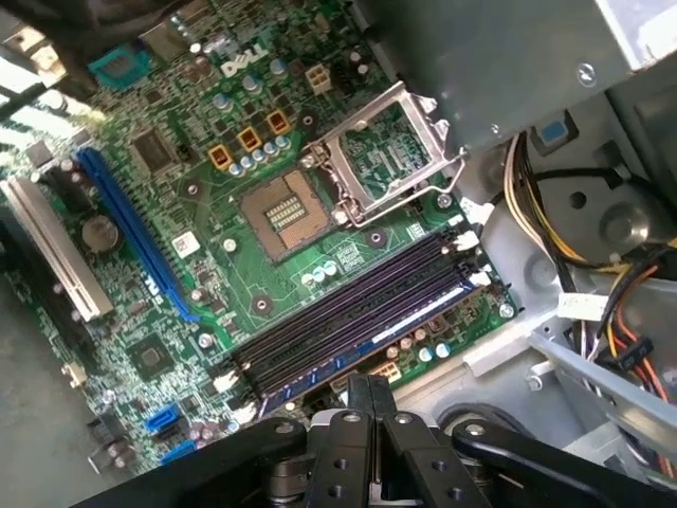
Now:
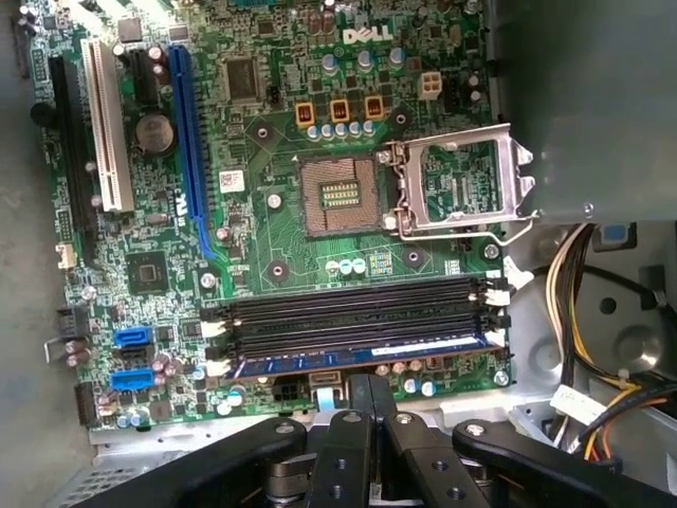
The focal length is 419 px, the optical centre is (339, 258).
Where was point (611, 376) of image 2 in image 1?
[605, 264]
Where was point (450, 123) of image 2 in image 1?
[353, 103]
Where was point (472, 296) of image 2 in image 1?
[444, 250]
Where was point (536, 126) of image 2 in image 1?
[430, 71]
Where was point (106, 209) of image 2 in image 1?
[87, 318]
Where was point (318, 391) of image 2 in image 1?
[342, 395]
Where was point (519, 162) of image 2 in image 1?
[426, 111]
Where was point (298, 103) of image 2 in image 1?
[211, 149]
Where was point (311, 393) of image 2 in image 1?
[339, 399]
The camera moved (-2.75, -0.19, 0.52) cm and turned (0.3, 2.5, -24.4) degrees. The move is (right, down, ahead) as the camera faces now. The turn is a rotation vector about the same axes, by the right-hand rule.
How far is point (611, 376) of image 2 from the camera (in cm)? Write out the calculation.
In image 1: (605, 264)
Lens distortion: small
With the camera's turn undone = (605, 264) rotated by (-0.3, -2.5, 24.4) degrees = (555, 369)
Disparity in x = 555 - 611 = -56 px
Pixels from centre = 555 - 339 = 216 px
Depth = (focal length * move right - pixels from centre * move ahead) / disparity = (419 * (-2.75) - 216 * 0.52) / (-56) = (-1152.25 - 112.32) / (-56) = -1264.57 / (-56) = 22.6 cm
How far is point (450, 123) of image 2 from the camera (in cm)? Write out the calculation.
In image 1: (353, 103)
Lens distortion: small
With the camera's turn undone = (353, 103) rotated by (-0.3, -2.5, 24.4) degrees = (397, 122)
Disparity in x = 397 - 450 = -53 px
Pixels from centre = 397 - 339 = 58 px
Depth = (focal length * move right - pixels from centre * move ahead) / disparity = (419 * (-2.75) - 58 * 0.52) / (-53) = (-1152.25 - 30.16) / (-53) = -1182.41 / (-53) = 22.3 cm
